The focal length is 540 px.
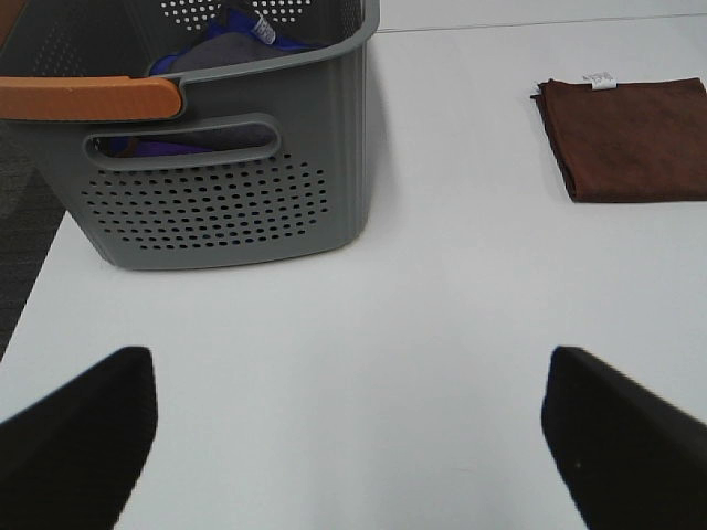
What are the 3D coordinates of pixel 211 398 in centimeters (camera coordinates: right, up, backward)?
(-9.6, -10.8, -37.7)

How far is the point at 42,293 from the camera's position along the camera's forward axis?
17.54 inches

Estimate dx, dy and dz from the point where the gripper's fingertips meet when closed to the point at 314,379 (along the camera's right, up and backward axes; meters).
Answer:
(-0.026, -0.065, -0.259)

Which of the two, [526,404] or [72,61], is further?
[72,61]

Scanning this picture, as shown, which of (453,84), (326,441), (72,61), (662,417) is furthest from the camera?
(453,84)

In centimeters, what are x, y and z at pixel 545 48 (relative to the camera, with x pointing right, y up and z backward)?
(21.7, 21.6, -61.5)

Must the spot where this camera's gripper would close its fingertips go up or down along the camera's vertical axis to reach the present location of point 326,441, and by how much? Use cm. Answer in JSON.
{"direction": "down", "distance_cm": 9.7}

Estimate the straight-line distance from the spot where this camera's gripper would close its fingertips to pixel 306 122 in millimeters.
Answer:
240

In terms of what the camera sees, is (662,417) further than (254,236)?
No

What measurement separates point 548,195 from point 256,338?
275 millimetres

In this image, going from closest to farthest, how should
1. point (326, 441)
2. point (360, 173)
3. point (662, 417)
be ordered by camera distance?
point (662, 417), point (326, 441), point (360, 173)

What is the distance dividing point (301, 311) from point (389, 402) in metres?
0.097

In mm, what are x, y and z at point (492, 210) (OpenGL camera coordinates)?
(121, 26, -468)

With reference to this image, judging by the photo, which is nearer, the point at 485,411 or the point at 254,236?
the point at 485,411

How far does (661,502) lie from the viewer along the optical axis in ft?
0.268

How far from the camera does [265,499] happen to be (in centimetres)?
33.2

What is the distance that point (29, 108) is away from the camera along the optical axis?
302 millimetres

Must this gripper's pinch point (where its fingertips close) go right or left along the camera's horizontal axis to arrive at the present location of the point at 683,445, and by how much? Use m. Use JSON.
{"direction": "right", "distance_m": 0.048}

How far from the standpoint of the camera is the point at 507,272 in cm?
42.6

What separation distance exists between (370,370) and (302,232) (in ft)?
0.381

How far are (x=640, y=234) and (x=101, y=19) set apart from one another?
1.678ft

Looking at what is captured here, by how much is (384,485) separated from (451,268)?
0.171 metres

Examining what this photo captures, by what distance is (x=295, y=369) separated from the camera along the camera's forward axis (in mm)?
386

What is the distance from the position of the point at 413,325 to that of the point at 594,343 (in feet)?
0.413

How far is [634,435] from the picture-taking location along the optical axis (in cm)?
8.9

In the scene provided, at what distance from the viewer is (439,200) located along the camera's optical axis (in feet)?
1.573

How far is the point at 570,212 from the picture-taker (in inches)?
18.19
